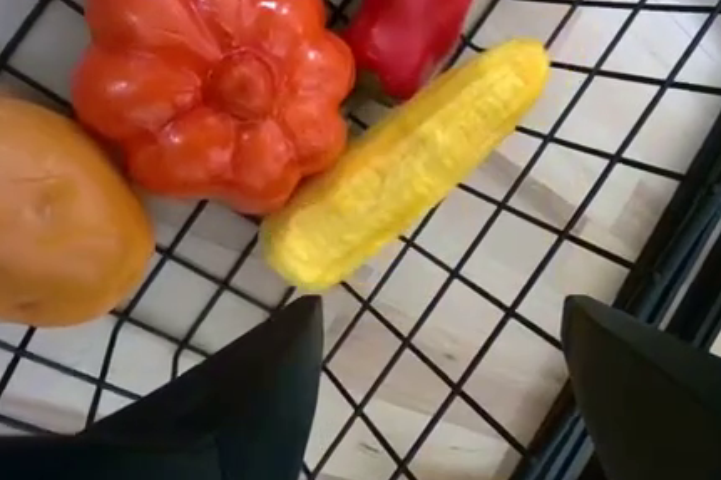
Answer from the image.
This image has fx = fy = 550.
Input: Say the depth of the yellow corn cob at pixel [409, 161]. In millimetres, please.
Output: 182 millimetres.
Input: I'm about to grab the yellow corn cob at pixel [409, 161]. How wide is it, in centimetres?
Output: 3.5 centimetres.
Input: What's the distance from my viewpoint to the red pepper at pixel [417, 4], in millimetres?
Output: 186 millimetres.
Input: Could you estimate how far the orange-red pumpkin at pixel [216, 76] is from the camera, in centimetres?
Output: 14.5 centimetres.
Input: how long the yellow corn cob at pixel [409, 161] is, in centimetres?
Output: 12.0 centimetres.
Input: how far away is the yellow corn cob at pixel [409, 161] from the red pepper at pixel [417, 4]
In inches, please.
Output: 2.2 inches.
